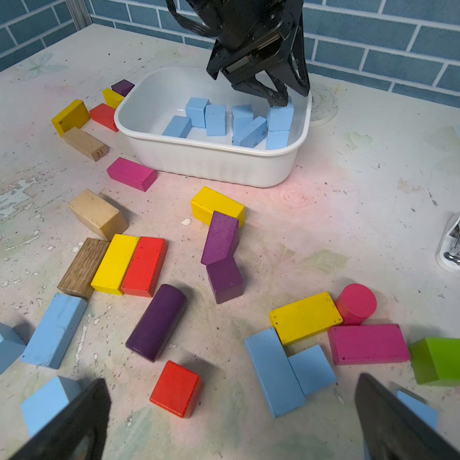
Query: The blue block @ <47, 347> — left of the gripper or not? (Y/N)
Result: Y.
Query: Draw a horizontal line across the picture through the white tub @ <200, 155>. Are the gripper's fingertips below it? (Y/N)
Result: Y.
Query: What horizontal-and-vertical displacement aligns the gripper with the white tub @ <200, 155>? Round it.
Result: Left: 0.03 m, then up: 0.03 m.
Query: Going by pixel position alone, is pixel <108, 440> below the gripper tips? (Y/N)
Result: Y.
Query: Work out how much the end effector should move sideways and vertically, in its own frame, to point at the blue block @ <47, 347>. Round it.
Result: Left: 0.16 m, then down: 0.10 m.
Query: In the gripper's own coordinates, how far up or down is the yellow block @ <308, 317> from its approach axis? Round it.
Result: Down: 0.08 m.
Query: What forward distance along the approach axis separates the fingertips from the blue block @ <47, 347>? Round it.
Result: 0.10 m.
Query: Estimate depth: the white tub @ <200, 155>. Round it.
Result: 0.32 m.
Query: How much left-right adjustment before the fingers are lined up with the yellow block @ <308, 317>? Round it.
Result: Right: 0.07 m.
